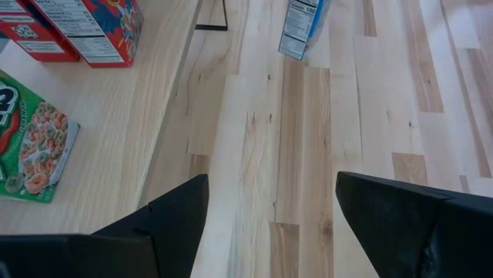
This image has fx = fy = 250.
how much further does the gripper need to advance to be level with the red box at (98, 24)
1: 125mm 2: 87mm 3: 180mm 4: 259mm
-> 1: 125mm
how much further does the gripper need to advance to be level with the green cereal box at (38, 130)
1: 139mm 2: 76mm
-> 2: 76mm
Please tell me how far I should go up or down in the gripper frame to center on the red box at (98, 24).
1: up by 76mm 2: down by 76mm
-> 1: up by 76mm
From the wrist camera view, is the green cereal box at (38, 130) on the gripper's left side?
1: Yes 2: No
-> 1: Yes
